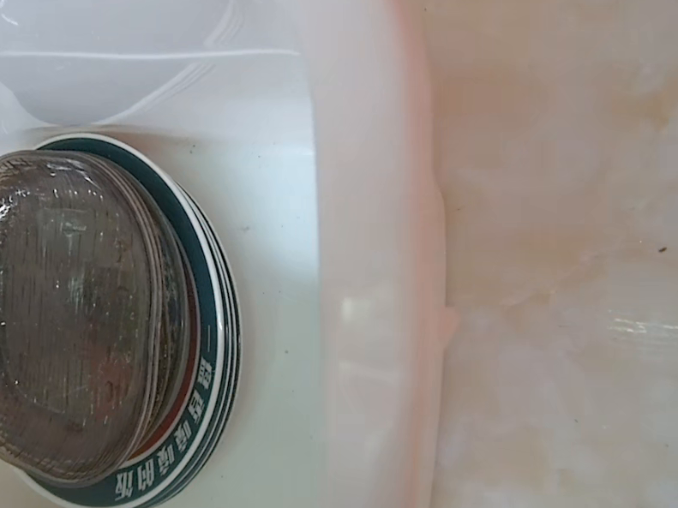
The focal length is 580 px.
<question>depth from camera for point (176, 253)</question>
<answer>Point (176, 253) lies at roughly 10.0 inches from the camera.</answer>
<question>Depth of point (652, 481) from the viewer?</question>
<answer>Point (652, 481) has a depth from the camera of 9.7 inches.</answer>
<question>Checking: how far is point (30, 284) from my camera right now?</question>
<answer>The estimated depth of point (30, 284) from the camera is 10.6 inches.</answer>
